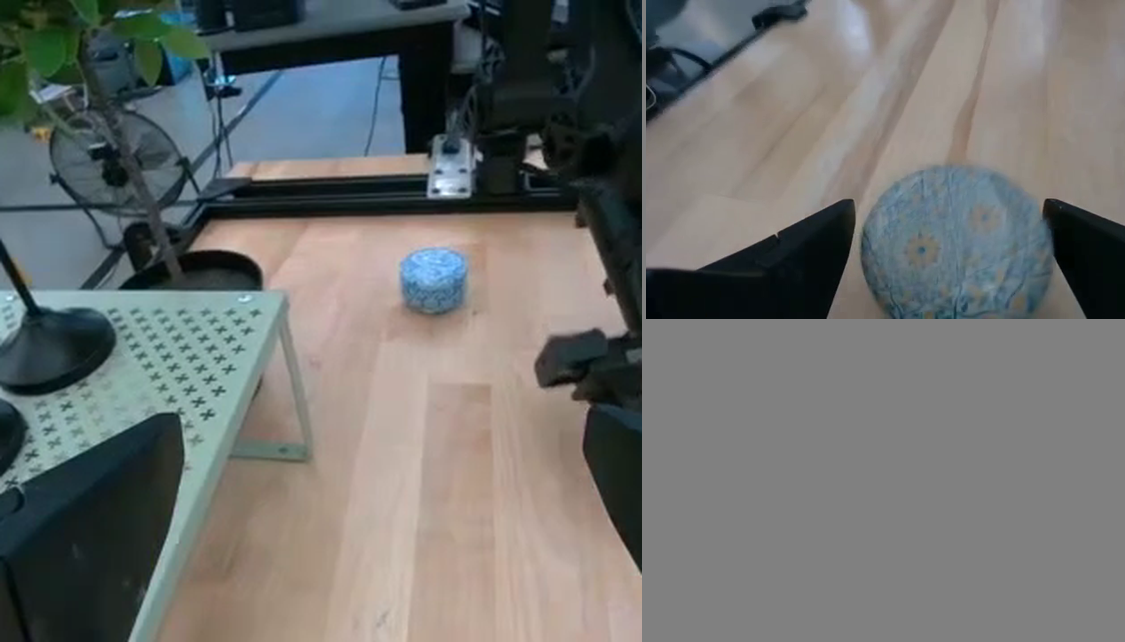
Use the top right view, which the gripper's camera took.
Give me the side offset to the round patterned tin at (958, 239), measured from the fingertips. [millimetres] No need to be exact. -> right by 1
